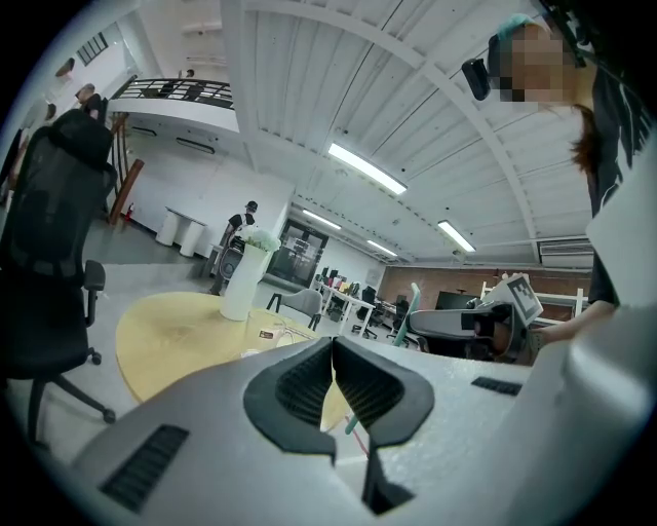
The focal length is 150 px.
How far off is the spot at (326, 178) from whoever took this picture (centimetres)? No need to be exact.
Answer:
314 centimetres
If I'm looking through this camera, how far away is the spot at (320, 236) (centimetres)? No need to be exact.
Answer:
504 centimetres
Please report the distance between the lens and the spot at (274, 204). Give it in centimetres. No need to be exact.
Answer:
357 centimetres
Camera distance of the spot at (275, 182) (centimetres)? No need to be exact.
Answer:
357 centimetres
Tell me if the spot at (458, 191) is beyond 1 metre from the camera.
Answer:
yes
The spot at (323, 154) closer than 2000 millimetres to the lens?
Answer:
no
